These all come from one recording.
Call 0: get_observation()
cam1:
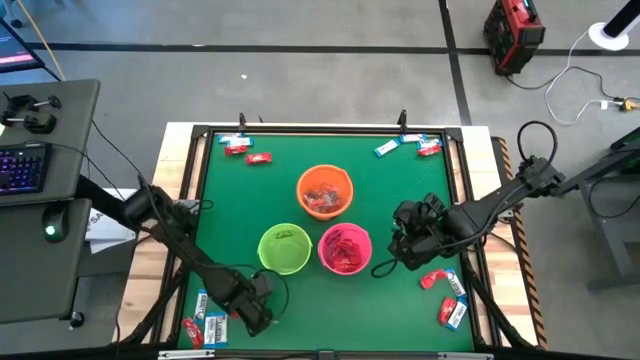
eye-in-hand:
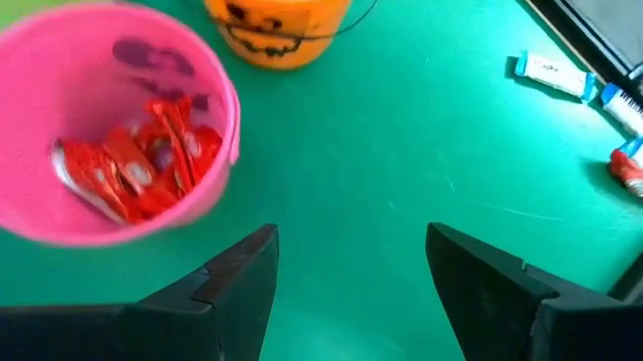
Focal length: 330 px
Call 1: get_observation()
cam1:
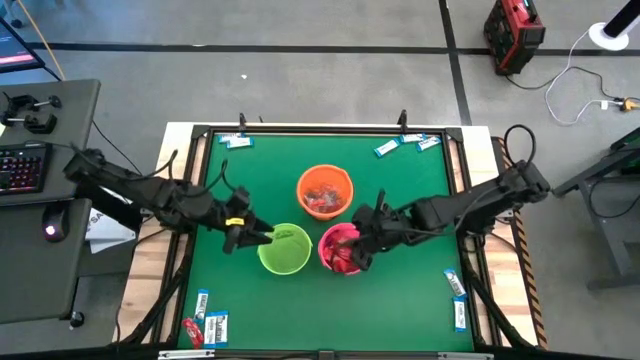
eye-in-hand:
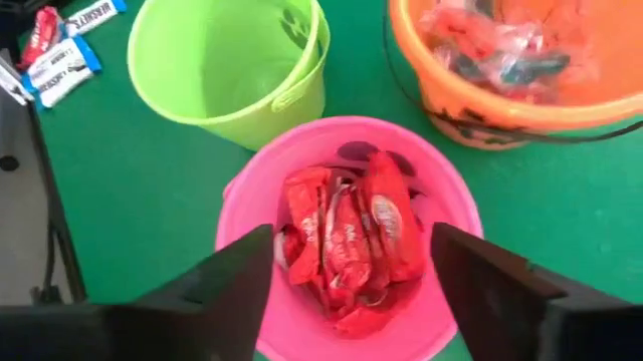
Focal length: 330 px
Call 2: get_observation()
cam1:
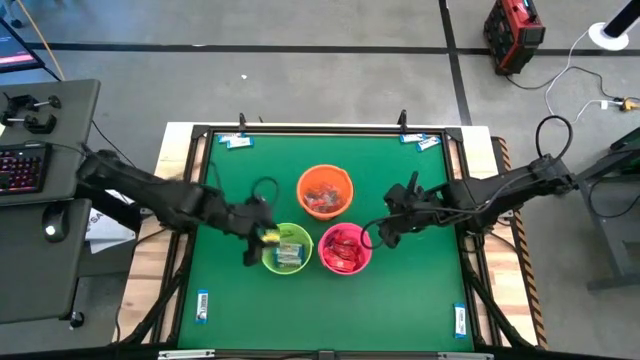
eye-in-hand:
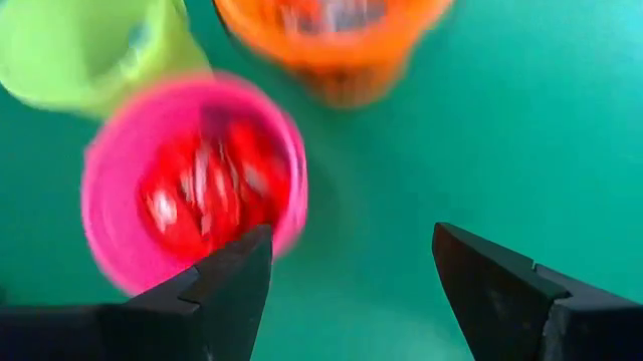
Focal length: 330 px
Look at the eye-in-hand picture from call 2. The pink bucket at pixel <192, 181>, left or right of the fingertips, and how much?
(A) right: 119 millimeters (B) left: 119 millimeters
B
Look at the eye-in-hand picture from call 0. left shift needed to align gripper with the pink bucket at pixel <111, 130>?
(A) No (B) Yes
B
